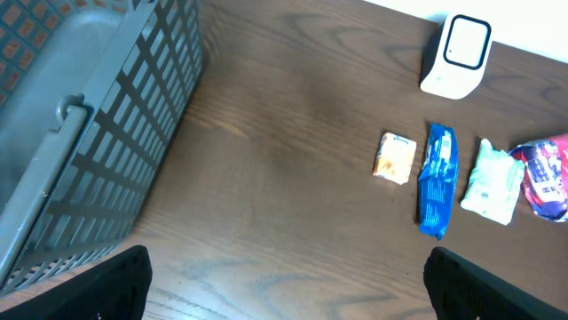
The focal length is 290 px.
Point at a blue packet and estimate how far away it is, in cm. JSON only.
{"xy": [440, 167], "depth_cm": 47.3}
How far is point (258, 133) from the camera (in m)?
0.484
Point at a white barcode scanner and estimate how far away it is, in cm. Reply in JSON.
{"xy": [458, 45], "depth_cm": 48.3}
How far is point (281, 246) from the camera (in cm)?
44.1
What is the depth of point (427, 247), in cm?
46.4
